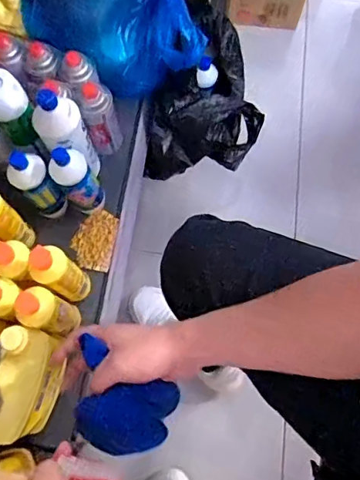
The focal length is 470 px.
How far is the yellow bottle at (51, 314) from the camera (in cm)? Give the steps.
Opposite edges: (15, 301), (81, 320)
Actual size ≈ 10.5 cm
Apparent size = √((81 - 15)² + (320 - 301)²) = 69 px
Depth = focal length × actual size / apparent size = 470 × 10.5 / 69 = 71.5 cm
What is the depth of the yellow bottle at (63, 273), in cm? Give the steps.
Opposite edges: (29, 255), (90, 289)
Actual size ≈ 10.9 cm
Apparent size = √((90 - 29)² + (289 - 255)²) = 70 px
Depth = focal length × actual size / apparent size = 470 × 10.9 / 70 = 73.2 cm
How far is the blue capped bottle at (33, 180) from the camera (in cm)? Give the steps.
Opposite edges: (9, 156), (66, 209)
Actual size ≈ 13.3 cm
Apparent size = √((66 - 9)² + (209 - 156)²) = 78 px
Depth = focal length × actual size / apparent size = 470 × 13.3 / 78 = 80.1 cm
